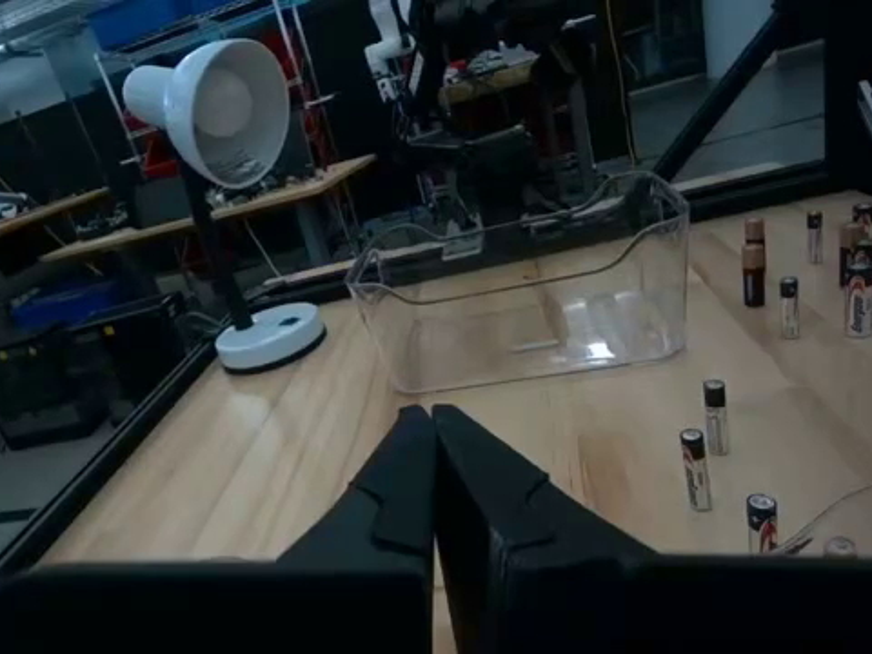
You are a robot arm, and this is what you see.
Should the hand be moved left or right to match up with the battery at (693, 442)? Right.
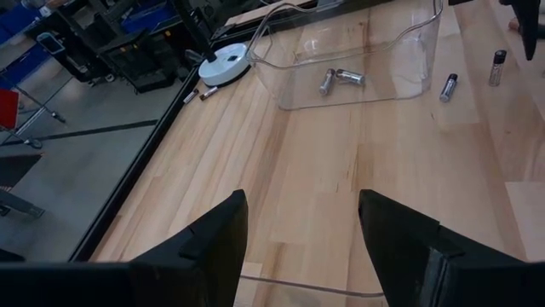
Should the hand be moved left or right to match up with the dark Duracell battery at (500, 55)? Right.
